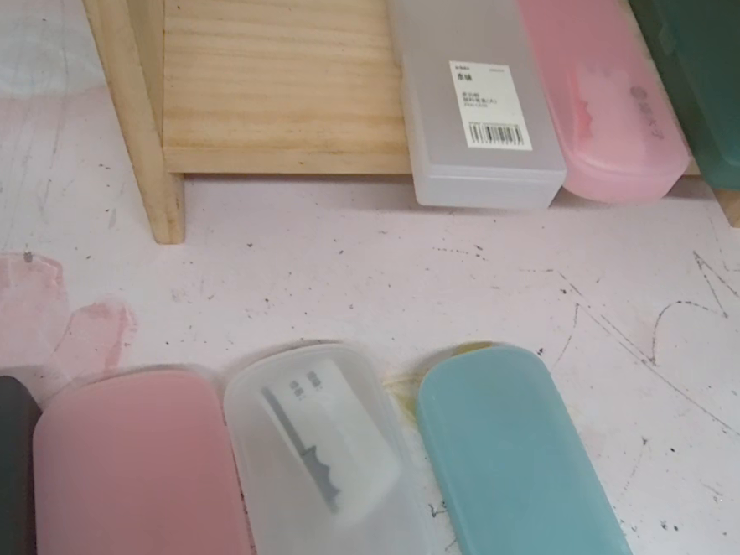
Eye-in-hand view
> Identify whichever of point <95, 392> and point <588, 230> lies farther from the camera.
point <588, 230>
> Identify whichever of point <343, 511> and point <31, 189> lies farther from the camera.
point <31, 189>
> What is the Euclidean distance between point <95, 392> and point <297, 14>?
217 mm
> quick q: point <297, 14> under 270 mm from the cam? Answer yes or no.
no
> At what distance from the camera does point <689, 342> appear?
333 mm
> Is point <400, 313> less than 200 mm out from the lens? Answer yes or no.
no
